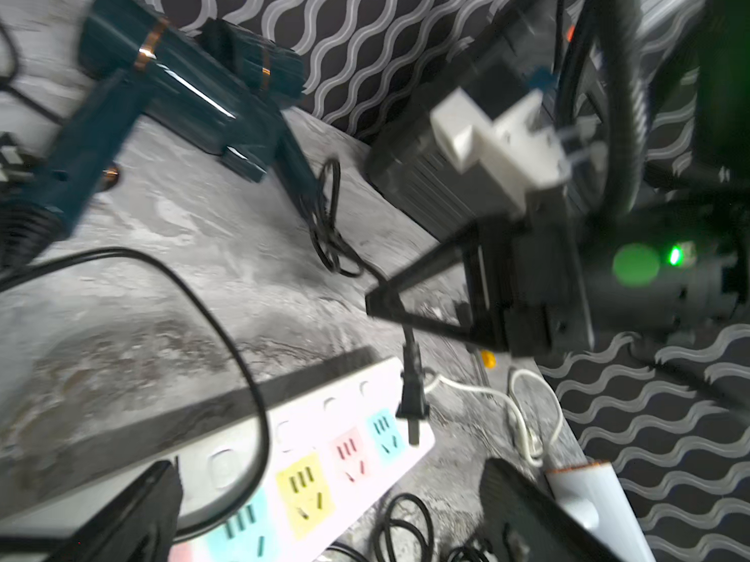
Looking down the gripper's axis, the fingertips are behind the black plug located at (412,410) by 5.0 in.
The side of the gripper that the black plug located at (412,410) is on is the right.
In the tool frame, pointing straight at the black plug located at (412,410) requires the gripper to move down.
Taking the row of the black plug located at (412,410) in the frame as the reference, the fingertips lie below it.
